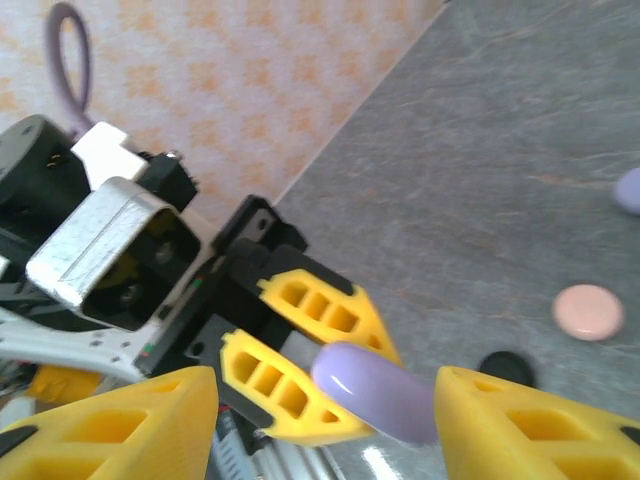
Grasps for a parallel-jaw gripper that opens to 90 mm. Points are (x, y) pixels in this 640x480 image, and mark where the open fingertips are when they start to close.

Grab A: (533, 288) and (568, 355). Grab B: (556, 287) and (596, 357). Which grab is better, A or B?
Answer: B

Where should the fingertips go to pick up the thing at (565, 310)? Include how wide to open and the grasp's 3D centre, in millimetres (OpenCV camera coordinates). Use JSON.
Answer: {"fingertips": [[545, 323], [635, 307]], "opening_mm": 70, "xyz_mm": [234, 70, 343]}

